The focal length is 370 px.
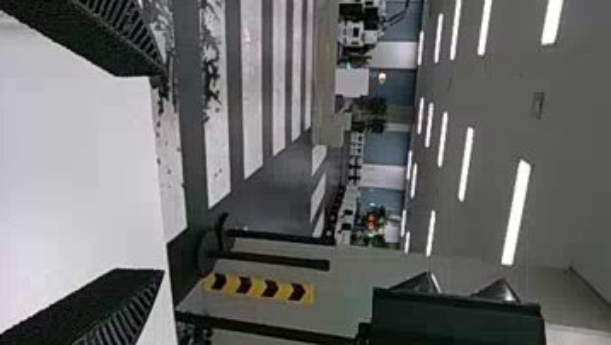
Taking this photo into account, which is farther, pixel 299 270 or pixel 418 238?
pixel 418 238

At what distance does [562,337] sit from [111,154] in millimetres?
2665

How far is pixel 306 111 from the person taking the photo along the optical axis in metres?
6.050

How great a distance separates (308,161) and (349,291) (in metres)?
4.077

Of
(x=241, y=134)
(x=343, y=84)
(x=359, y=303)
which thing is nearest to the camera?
(x=359, y=303)

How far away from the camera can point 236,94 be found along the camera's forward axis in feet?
9.849

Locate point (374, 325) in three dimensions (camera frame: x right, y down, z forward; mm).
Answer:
(312, 694, 1681)

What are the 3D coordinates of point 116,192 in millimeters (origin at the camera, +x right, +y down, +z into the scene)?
(-285, 30, 551)

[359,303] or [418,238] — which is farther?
[418,238]

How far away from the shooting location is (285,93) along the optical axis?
4.591m

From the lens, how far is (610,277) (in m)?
2.436

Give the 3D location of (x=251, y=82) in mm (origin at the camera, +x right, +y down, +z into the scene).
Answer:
(-489, -814, 3348)

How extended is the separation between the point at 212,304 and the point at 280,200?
2177mm

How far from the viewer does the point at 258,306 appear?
263.6cm

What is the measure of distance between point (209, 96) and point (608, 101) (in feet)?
9.046

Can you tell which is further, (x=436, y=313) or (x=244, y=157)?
(x=244, y=157)

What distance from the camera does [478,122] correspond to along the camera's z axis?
5.746 m

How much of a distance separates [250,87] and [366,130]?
34.018 ft

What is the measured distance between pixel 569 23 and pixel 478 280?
234.9cm

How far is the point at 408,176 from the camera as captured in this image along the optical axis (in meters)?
13.351

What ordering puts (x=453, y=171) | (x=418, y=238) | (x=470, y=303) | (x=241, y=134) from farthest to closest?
(x=418, y=238) > (x=453, y=171) > (x=241, y=134) > (x=470, y=303)

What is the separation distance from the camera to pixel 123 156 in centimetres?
56.3

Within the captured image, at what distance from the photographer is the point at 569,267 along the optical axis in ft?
9.572
